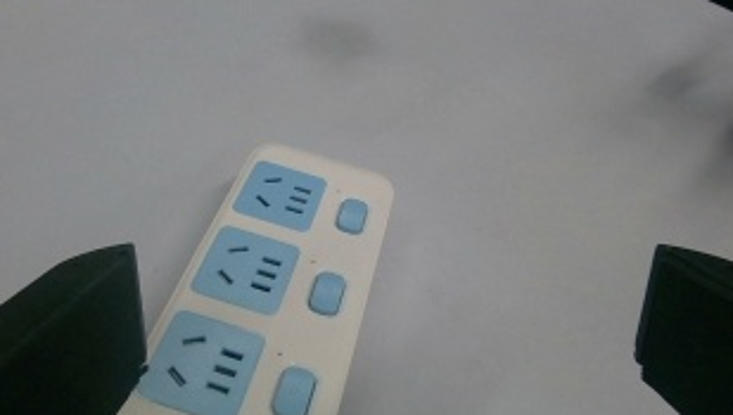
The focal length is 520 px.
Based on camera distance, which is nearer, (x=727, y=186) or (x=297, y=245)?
(x=297, y=245)

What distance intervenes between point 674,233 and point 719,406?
0.268m

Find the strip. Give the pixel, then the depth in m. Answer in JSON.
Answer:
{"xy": [255, 323], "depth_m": 0.188}

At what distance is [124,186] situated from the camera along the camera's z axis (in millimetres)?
252

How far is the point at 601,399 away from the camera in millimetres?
228

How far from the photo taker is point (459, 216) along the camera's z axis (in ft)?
0.931

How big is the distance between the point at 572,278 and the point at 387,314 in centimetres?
10.3

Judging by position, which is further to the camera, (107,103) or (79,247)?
(107,103)

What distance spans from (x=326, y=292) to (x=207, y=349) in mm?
50

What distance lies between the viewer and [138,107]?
0.289m

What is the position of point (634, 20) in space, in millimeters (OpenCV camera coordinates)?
(243, -170, 484)

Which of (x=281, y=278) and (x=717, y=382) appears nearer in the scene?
(x=717, y=382)

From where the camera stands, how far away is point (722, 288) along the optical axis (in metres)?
0.073

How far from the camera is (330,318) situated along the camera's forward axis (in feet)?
0.647

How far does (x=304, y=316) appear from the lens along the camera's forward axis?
0.641ft

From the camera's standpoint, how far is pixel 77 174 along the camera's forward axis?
0.823ft

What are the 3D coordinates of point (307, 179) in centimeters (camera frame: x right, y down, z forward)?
(-2.8, -1.3, 23.9)

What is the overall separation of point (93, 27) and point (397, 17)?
0.218 m
